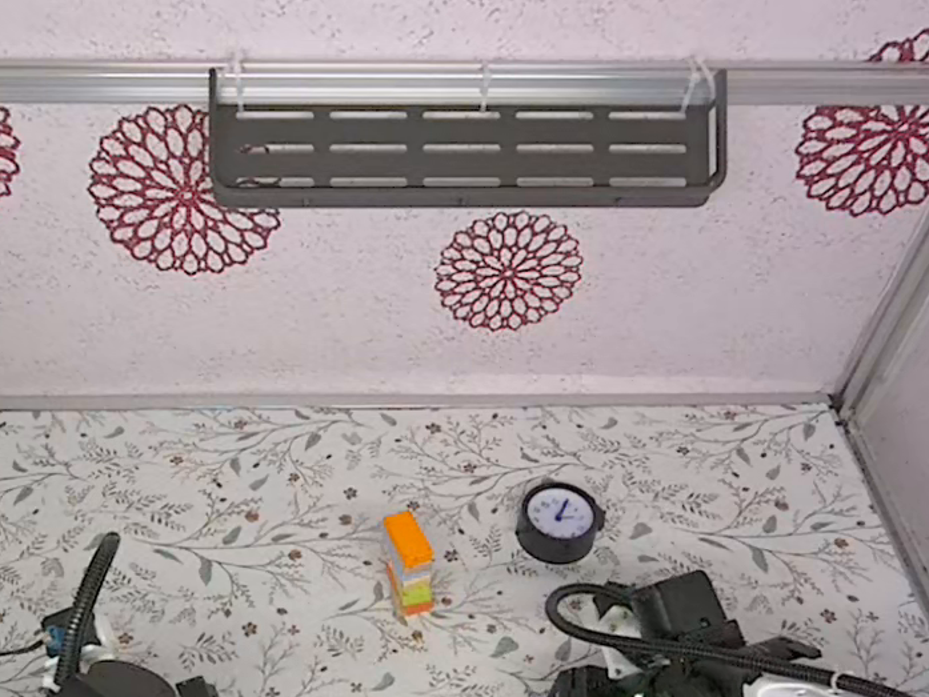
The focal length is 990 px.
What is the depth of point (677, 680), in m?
0.77
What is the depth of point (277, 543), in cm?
111.0
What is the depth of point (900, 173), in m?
1.05
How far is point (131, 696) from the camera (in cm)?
58.3
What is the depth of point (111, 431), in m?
1.22
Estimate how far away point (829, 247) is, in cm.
112.2
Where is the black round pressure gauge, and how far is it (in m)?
(560, 521), 1.093 m
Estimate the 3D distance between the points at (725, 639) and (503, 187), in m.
0.48
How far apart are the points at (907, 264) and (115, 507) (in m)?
0.94
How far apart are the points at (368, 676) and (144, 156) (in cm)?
58.2
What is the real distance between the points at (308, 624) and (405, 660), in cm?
10.9
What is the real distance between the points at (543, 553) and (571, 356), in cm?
29.6
